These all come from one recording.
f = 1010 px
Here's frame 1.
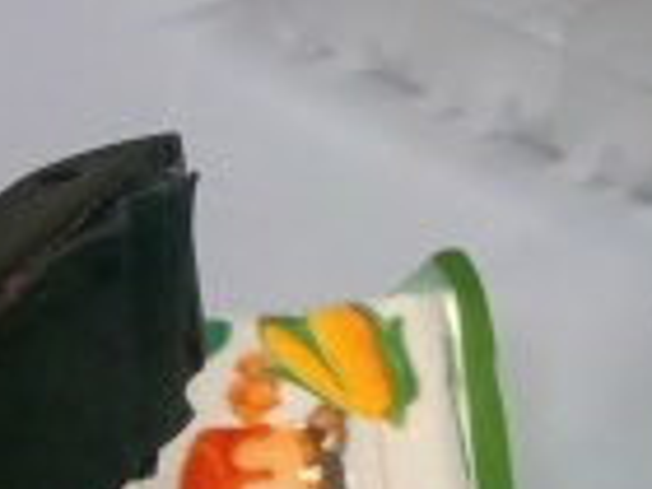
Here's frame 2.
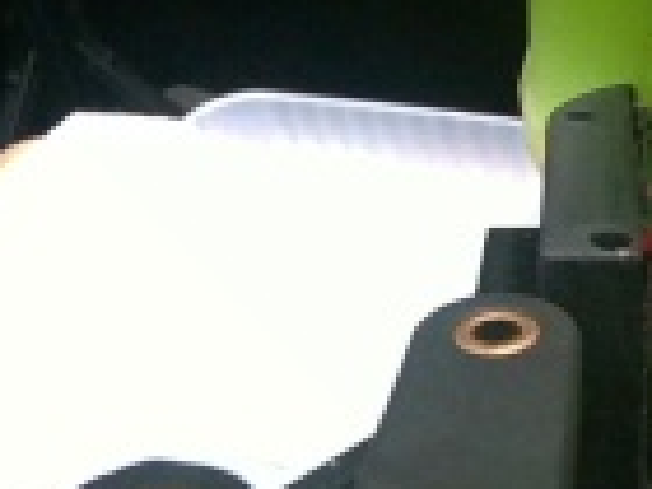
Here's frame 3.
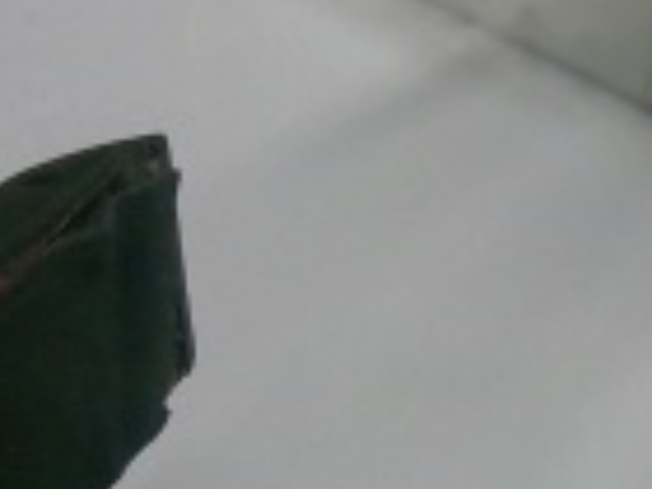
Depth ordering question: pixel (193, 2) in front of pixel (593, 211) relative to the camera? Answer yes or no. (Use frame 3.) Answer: no
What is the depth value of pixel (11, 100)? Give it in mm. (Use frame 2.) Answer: It's 1575 millimetres away.
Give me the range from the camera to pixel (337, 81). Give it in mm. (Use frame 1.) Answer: 451 millimetres.
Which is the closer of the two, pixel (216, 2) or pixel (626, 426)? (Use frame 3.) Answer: pixel (626, 426)
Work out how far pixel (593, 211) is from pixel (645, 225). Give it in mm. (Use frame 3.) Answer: 16 millimetres or so.
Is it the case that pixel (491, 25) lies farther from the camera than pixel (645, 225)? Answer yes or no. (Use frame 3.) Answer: yes
